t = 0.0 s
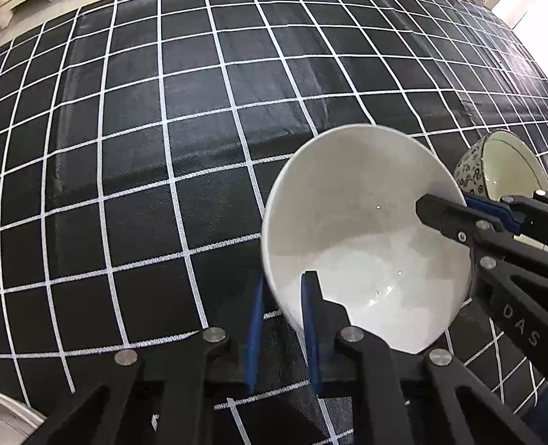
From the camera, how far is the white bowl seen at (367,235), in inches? The white bowl seen at (367,235) sits about 6.2 inches away.
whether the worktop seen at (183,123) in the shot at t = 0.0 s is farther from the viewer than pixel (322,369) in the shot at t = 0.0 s yes
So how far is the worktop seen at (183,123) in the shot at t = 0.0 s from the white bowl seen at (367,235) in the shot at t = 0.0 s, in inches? About 5.4 inches apart.
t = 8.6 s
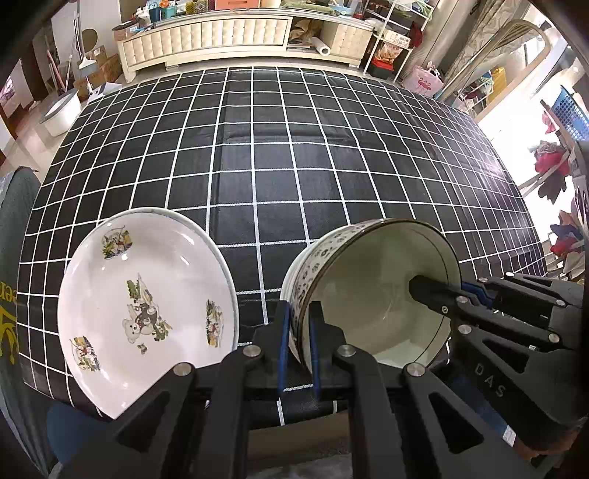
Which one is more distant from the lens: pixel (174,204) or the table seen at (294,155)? I'd go with the table seen at (294,155).
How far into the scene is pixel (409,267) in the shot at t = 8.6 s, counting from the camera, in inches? About 5.1 inches.
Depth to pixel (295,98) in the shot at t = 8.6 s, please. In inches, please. I'd estimate 12.4 inches.
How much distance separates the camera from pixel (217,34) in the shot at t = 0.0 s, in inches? Roughly 8.1 inches from the viewpoint.
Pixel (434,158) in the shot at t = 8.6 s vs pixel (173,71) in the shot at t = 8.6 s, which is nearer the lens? Pixel (434,158) in the shot at t = 8.6 s.
